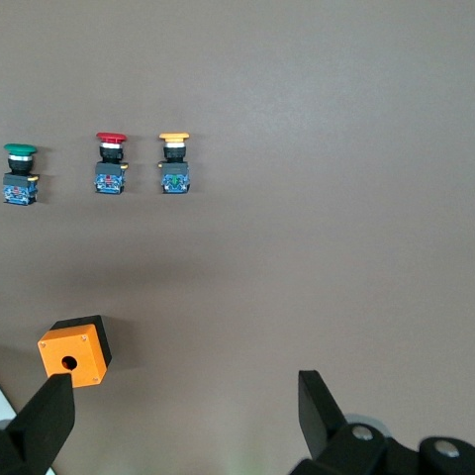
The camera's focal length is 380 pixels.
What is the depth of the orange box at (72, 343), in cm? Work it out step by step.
Actual size: about 9.7 cm
Endpoints: (66, 320), (83, 385)
Size in the image = sqrt((83 - 66)^2 + (385 - 320)^2) = 67 px
Depth = focal length * actual size / size in the image = 380 * 9.7 / 67 = 55.0 cm
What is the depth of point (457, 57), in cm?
48.3
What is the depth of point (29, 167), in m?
0.511
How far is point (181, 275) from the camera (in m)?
0.560
